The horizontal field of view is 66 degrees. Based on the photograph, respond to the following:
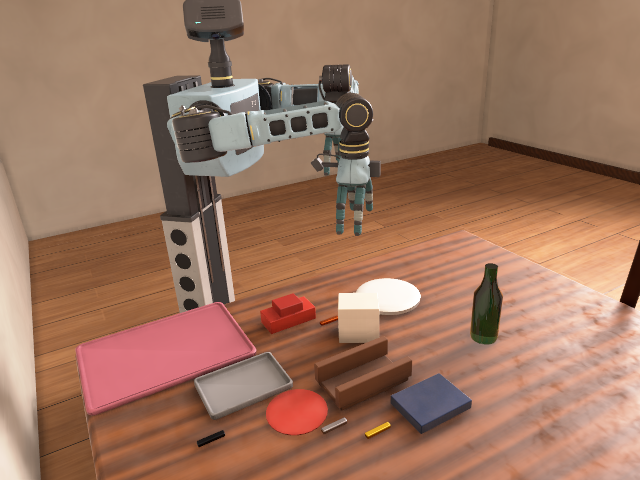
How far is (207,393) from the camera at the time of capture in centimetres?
97.9

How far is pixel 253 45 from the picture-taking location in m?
3.994

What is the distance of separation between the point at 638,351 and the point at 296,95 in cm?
115.0

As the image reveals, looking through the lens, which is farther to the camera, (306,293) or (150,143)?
(150,143)

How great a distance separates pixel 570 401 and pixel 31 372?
2178mm

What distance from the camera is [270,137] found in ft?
3.074

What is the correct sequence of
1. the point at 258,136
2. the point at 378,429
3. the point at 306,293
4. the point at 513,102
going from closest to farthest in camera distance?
the point at 378,429 → the point at 258,136 → the point at 306,293 → the point at 513,102

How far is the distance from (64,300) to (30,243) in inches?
41.58

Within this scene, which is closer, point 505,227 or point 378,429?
point 378,429

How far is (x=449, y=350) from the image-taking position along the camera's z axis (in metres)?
1.073

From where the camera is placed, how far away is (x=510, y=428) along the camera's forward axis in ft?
2.854

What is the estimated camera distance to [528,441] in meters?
0.842

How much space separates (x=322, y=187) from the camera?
14.694 feet

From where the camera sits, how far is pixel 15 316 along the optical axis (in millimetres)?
2185

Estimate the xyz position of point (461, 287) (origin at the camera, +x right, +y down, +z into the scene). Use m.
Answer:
(0.374, 0.125, 1.307)

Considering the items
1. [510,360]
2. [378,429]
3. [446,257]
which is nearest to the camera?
[378,429]

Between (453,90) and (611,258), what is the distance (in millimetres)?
2759

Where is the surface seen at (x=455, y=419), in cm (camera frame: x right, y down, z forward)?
(24.5, 32.4, 89.4)

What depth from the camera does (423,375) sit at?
1.004 metres

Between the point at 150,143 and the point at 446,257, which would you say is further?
the point at 150,143

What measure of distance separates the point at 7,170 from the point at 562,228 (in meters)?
3.894

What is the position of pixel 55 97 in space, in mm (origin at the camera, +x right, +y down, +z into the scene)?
(-1842, -992, 3446)

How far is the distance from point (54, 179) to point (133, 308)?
1498 millimetres
